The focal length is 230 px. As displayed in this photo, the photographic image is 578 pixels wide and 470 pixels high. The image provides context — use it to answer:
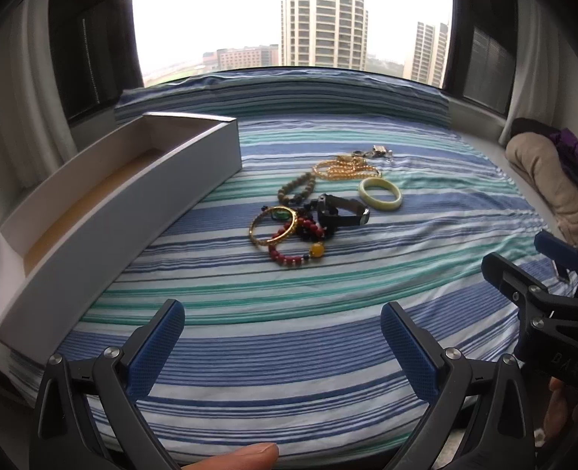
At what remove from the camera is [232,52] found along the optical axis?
606 mm

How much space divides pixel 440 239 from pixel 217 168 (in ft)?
1.198

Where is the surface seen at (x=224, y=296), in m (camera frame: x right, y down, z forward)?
(-0.070, 0.067, 0.242)

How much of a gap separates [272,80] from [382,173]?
425mm

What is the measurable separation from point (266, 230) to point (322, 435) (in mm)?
249

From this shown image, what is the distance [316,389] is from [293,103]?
2.260 ft

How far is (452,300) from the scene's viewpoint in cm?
23.1

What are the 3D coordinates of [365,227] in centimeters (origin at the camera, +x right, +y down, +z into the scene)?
(10.7, -1.0, 31.4)

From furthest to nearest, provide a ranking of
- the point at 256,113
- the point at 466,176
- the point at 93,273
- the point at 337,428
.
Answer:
the point at 256,113 > the point at 466,176 > the point at 93,273 > the point at 337,428

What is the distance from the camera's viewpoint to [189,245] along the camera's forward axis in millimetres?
288

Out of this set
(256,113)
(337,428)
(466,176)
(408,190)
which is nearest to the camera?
(337,428)

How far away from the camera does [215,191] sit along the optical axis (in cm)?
36.7

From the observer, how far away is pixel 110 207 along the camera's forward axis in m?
0.209

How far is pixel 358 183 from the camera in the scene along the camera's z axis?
38.8cm

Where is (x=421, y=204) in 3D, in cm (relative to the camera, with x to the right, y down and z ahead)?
(22.7, -5.3, 35.3)

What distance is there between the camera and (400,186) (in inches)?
15.17

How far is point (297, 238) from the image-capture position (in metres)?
0.300

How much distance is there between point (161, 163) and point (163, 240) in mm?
105

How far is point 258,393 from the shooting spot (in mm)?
173

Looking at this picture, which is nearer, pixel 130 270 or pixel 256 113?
pixel 130 270

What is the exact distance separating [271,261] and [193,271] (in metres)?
0.095

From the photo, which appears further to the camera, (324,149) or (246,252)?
(324,149)

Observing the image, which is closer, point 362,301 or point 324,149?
point 362,301
